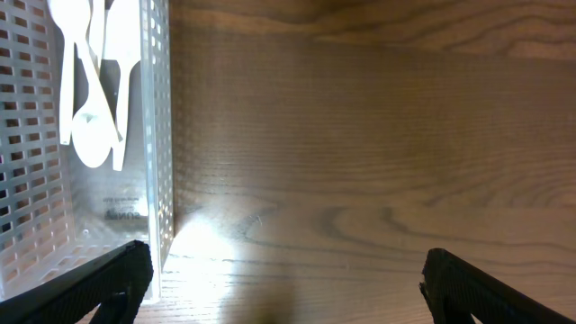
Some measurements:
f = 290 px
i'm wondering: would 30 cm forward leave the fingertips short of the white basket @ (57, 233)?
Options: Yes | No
No
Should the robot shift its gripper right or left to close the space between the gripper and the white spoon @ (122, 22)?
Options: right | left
left
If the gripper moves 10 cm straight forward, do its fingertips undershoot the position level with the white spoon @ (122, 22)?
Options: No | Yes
Yes
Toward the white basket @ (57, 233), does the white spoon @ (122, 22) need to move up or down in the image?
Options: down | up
down
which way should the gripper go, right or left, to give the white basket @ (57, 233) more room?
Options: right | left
right
